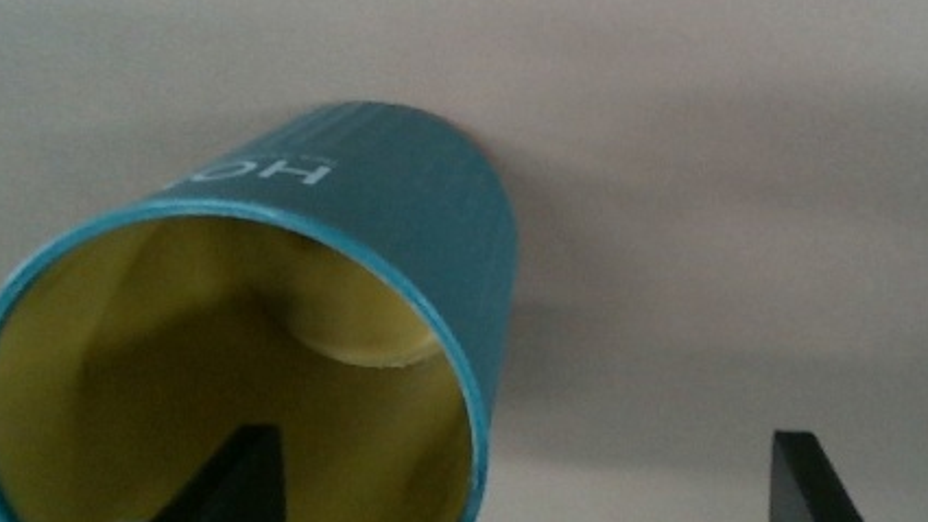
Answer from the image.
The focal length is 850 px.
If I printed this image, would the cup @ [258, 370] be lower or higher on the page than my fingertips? higher
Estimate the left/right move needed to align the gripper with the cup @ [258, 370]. left 2.8 inches
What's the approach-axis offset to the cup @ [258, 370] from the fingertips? 1.9 inches
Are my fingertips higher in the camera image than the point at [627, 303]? no
